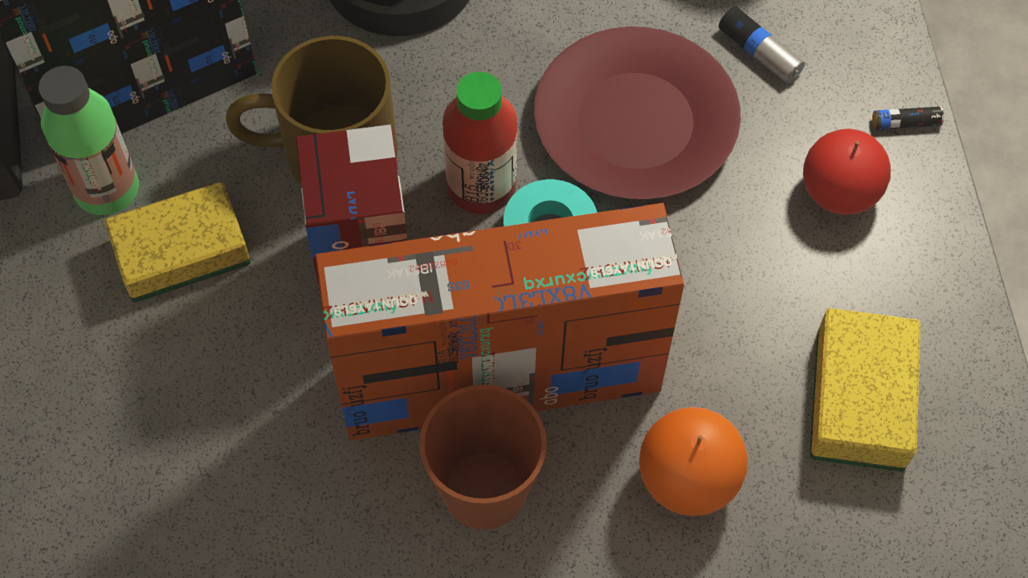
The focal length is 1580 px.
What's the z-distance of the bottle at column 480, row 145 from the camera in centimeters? I'd estimate 105.7 cm.
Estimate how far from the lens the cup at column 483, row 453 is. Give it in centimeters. Close to 104.4 cm.
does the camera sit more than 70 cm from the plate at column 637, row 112 Yes
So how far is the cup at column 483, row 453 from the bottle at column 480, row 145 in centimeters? Just about 20.6 cm.
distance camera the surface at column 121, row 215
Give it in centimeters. Estimated at 109.6 cm.
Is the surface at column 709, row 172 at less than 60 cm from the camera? No
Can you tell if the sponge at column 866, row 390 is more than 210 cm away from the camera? No
